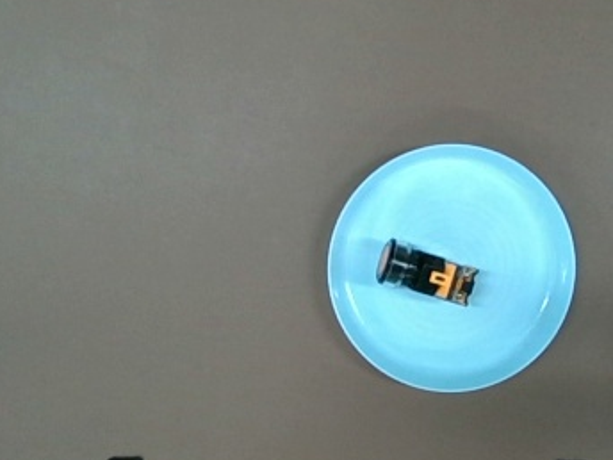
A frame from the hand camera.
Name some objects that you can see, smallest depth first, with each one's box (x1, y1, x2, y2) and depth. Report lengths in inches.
1. black and orange battery: [376, 239, 478, 307]; 19.5 in
2. blue plate: [328, 144, 577, 392]; 20.8 in

